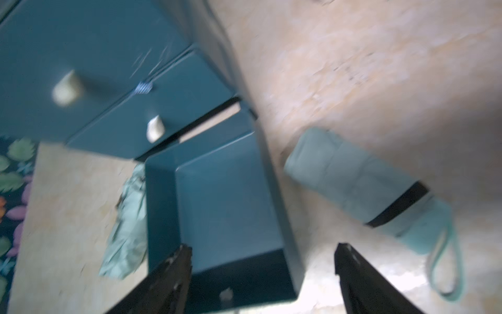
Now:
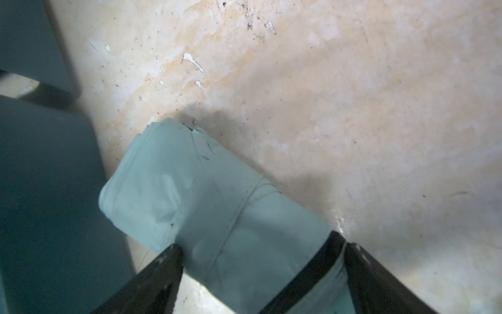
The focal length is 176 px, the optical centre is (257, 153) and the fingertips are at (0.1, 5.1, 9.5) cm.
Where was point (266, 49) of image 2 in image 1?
[362, 88]
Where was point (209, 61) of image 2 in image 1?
[328, 97]
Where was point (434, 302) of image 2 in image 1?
out of view
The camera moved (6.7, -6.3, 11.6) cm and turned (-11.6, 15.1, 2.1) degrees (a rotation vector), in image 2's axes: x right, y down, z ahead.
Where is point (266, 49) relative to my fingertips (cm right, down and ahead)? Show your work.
In image 1: (362, 88)
Lens distortion: small
Without the rotation = (362, 88) rotated by (11.6, -15.1, -2.1) degrees = (310, 51)
Parallax in x = 310 - 266 = 44 px
Pixels from centre = 310 - 257 = 53 px
Depth = (focal length * move right - pixels from centre * move ahead) / parallax = (176 * 6.7 - 53 * 11.6) / 44 = (1179.2 - 614.8) / 44 = 564.4 / 44 = 12.8 cm
Right of the camera ~ 0.6 cm
Down from the camera ~ -7.1 cm
Offset = (right, down, depth) - fingertips = (0.6, -7.1, 12.8) - (0.1, 5.1, 9.5) = (0.5, -12.2, 3.3) cm
Between the fingers? no
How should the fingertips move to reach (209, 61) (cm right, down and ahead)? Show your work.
In image 1: (328, 97)
Lens distortion: small
Without the rotation = (328, 97) rotated by (11.6, -15.1, -2.1) degrees = (279, 58)
Parallax in x = 279 - 209 = 70 px
Pixels from centre = 279 - 257 = 22 px
Depth = (focal length * move right - pixels from centre * move ahead) / parallax = (176 * 6.7 - 22 * 11.6) / 70 = (1179.2 - 255.2) / 70 = 924 / 70 = 13.2 cm
Right of the camera ~ -3.6 cm
Down from the camera ~ -6.5 cm
Offset = (right, down, depth) - fingertips = (-3.6, -6.5, 13.2) - (0.1, 5.1, 9.5) = (-3.7, -11.6, 3.7) cm
Between the fingers? no
